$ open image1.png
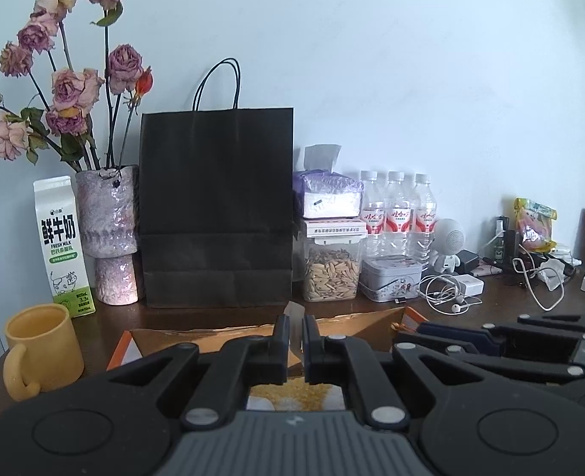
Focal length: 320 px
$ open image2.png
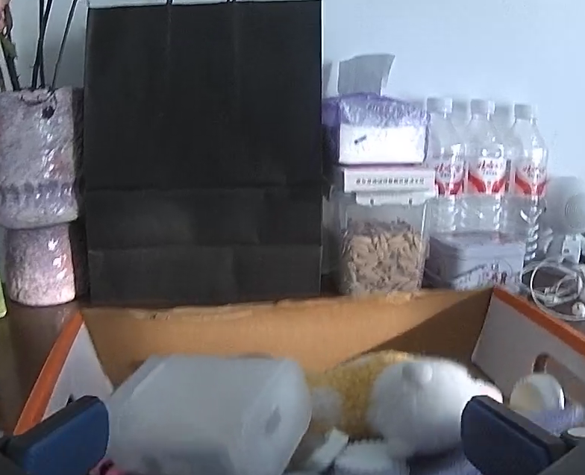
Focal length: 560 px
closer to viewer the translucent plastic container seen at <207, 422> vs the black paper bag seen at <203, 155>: translucent plastic container
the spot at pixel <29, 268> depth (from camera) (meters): 0.574
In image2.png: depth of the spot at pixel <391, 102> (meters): 0.556
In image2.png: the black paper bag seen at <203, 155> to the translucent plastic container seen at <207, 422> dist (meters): 0.385
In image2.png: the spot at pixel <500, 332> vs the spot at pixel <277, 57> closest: spot at pixel <500, 332>
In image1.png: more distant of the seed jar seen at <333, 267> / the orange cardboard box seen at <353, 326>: seed jar
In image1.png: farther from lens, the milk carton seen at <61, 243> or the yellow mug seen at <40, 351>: milk carton
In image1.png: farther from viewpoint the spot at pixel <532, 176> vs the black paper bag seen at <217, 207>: spot at pixel <532, 176>
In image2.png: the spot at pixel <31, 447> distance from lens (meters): 0.097
